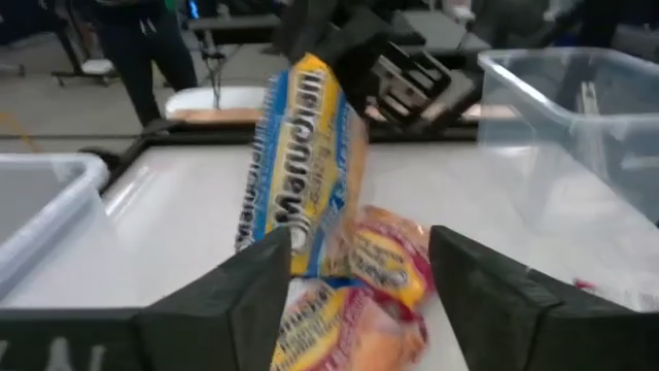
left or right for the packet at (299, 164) left
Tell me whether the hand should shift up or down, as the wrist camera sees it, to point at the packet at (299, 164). up
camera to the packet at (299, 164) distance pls 6.1 inches
